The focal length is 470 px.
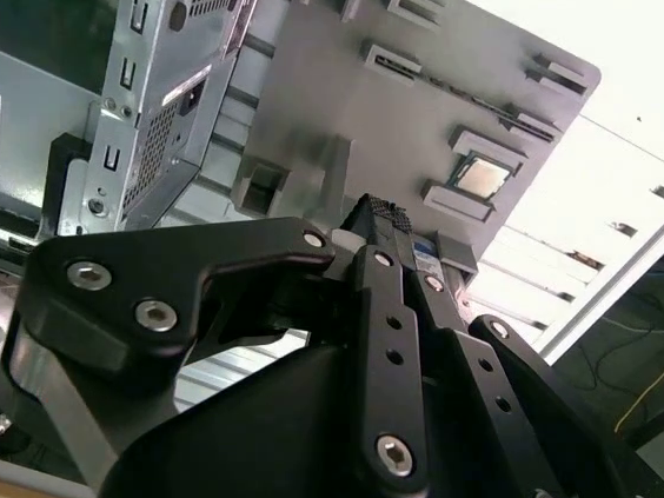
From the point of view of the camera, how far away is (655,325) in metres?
1.429

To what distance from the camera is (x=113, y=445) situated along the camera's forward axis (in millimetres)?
63

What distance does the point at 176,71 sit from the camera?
0.677ft

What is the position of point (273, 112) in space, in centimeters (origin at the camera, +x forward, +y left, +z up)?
(35.1, 4.3, 10.2)

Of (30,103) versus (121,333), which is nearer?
(121,333)

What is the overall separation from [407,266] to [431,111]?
0.238 meters

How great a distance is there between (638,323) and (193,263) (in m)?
1.703

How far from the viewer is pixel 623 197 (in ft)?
1.221

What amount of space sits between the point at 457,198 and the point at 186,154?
21.4 cm

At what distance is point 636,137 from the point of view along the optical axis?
34.6 centimetres

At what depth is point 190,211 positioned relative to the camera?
16.08 inches

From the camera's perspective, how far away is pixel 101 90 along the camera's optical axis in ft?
0.658

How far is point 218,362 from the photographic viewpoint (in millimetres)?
500

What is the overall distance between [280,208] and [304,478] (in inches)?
13.29

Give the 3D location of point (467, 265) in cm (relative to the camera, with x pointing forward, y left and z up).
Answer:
(36.6, -10.8, -1.3)

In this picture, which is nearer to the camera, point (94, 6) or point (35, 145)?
point (35, 145)

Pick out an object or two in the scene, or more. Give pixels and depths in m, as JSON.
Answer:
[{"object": "tray", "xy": [362, 101], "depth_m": 0.341}]

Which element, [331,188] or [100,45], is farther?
[100,45]
